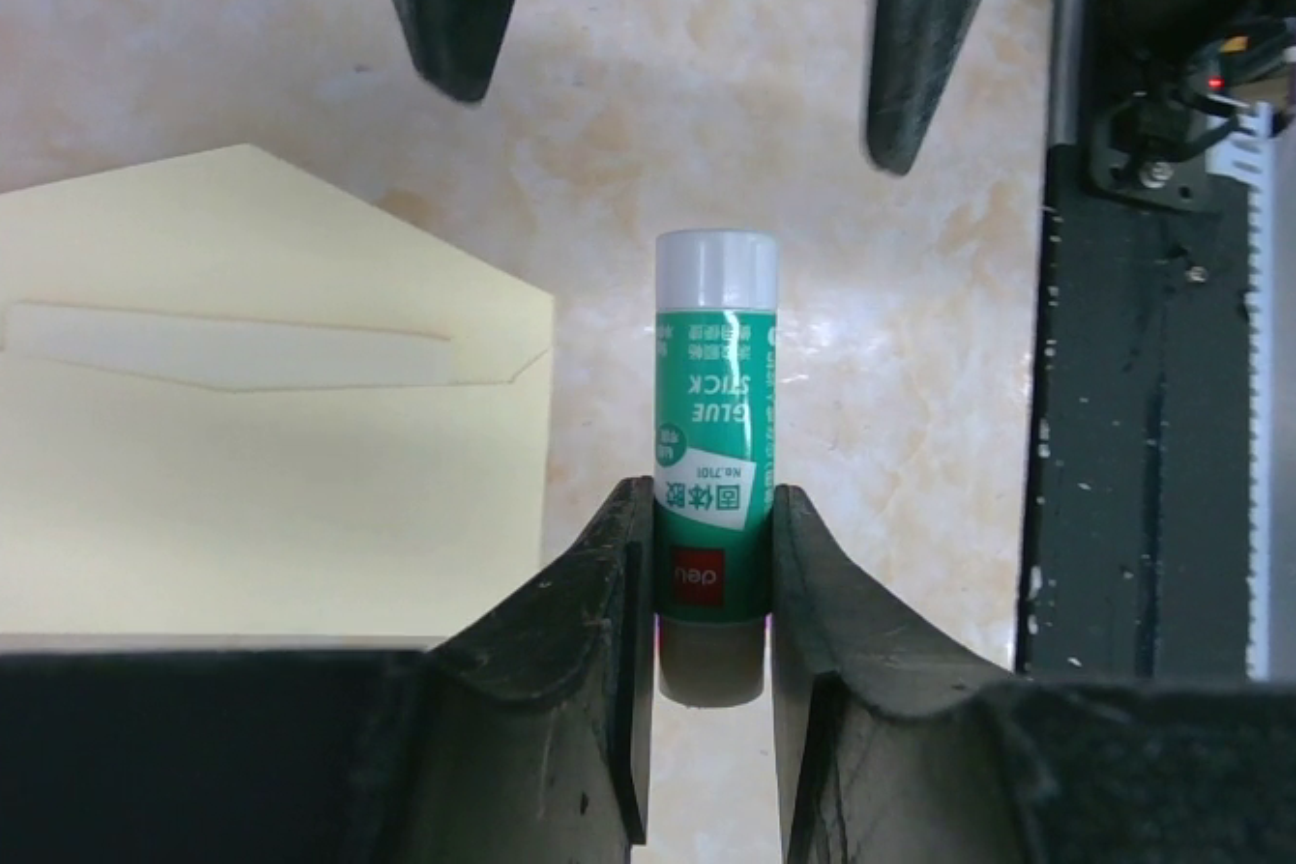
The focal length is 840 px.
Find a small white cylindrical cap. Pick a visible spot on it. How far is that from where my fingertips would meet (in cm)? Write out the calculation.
Where the fingertips would meet: pixel (711, 509), depth ≈ 14.9 cm
Small white cylindrical cap: pixel (718, 263), depth ≈ 12.5 cm
Ahead = object depth − fingertip depth = 12.5 − 14.9 = -2.4 cm
Right of the fingertips ≈ 0.1 cm
Down from the fingertips ≈ -4.0 cm
Total distance = √(ahead² + right² + down²) = √((-2.4)² + 0.1² + (-4.0)²) = 4.7 cm
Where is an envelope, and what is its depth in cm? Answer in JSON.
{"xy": [217, 379], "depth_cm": 28.9}
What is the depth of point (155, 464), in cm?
28.1
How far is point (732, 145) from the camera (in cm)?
35.8
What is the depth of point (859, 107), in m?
0.38
